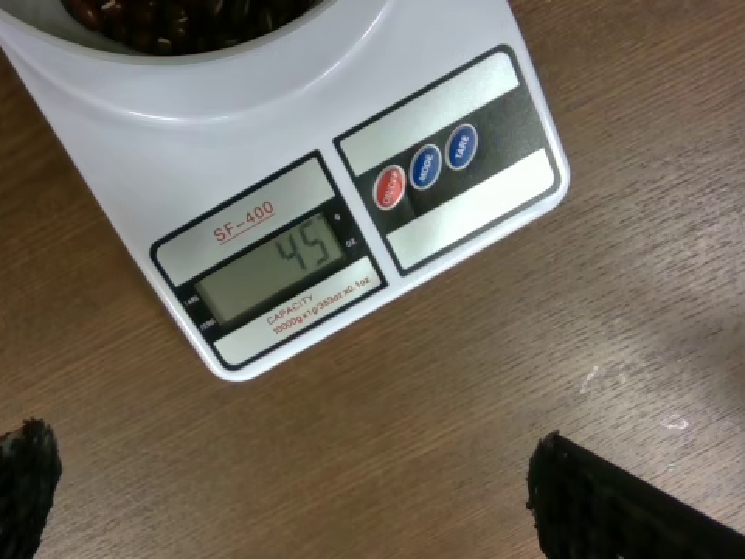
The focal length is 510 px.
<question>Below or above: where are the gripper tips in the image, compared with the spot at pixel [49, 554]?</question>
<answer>Above</answer>
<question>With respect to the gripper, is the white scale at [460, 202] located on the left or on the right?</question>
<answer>Right</answer>
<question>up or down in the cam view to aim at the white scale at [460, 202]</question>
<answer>Up</answer>
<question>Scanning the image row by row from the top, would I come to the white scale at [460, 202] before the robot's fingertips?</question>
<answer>Yep</answer>
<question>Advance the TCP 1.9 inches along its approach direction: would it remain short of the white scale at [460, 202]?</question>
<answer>Yep</answer>
